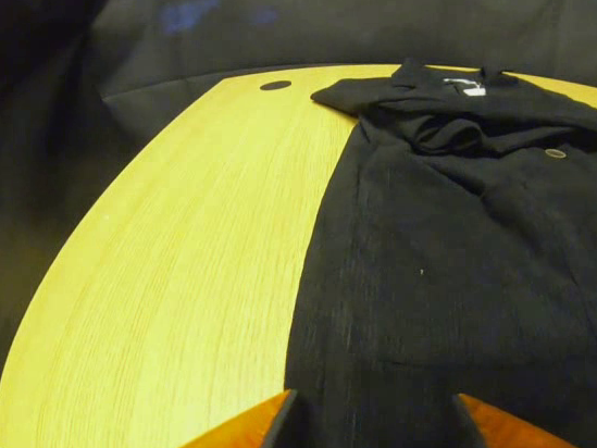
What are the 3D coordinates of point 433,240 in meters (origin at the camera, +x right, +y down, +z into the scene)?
(0.081, 0.011, 0.195)

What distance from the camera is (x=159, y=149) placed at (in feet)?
1.315

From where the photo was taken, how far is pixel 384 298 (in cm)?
16.7

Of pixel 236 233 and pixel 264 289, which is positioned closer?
pixel 264 289

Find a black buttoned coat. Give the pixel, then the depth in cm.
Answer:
(487, 290), 15.9 cm

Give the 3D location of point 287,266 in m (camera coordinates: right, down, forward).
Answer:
(-0.007, 0.028, 0.203)

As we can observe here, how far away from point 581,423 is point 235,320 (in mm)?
183

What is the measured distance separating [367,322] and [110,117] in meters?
1.007

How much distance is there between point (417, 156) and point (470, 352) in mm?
192

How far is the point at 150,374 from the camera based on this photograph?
0.156 metres

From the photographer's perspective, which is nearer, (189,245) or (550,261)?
(550,261)

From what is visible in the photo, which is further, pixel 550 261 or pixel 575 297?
pixel 550 261

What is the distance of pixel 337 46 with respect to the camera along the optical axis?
725 millimetres

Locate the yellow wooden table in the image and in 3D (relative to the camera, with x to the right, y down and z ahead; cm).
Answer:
[172,280], at (-8.3, 3.8, 21.0)

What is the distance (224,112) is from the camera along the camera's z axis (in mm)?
478

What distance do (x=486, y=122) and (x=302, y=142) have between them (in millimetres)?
180

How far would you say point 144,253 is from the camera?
23.7cm

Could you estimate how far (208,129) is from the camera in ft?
1.398

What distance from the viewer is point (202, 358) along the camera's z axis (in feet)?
0.526
